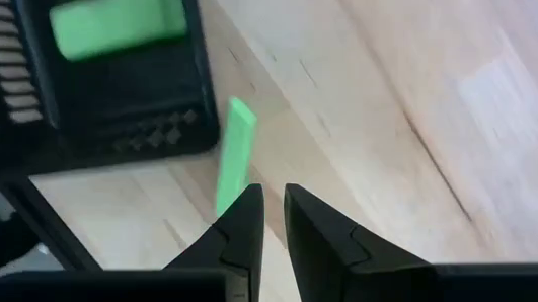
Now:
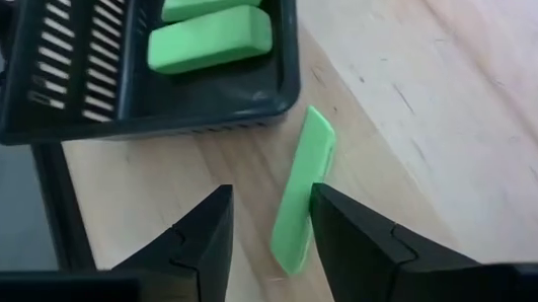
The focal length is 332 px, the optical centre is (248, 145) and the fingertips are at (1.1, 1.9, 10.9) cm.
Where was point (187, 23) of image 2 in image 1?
[91, 5]
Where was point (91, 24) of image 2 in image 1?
out of view
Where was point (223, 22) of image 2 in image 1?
[131, 8]
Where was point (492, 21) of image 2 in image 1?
out of view
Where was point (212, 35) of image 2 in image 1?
[123, 23]
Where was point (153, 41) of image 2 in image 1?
[56, 22]
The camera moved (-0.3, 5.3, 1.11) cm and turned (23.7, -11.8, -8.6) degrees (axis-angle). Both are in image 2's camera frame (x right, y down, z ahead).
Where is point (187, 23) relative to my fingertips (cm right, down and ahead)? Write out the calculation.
In image 1: (91, 5)
Lens distortion: small
Without the rotation = (91, 5) rotated by (-23.7, 11.8, 8.6) degrees = (188, 140)
Parallax in y = 140 - 23 = 117 px
Pixels from centre = 140 - 145 = -5 px
Depth = (focal length * move down - pixels from centre * move ahead) / parallax = (332 * 5.3 - (-5) * 1.11) / 117 = (1759.6 - (-5.55)) / 117 = 1765.15 / 117 = 15.1 cm
Right of the camera = (x - centre x) * depth / focal length = (187 - 248) * 15.1 / 332 = -2.8 cm
Down from the camera = (y - centre y) * depth / focal length = (23 - 145) * 15.1 / 332 = -5.5 cm
From the fingertips = (right, down, depth) - fingertips = (-2.8, -5.5, 15.1) - (1.1, 1.9, 10.9) = (-3.9, -7.4, 4.2) cm
Between the fingers? no
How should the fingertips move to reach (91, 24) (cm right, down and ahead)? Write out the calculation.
In image 1: out of view, so can't triangulate
Depth by eye ~ 16.3 cm
Right of the camera = (x - centre x) * depth / focal length = (91 - 248) * 16.3 / 332 = -7.7 cm
Down from the camera = (y - centre y) * depth / focal length = (24 - 145) * 16.3 / 332 = -5.9 cm
From the fingertips = (right, down, depth) - fingertips = (-7.7, -5.9, 16.3) - (1.1, 1.9, 10.9) = (-8.8, -7.8, 5.4) cm
Between the fingers? no
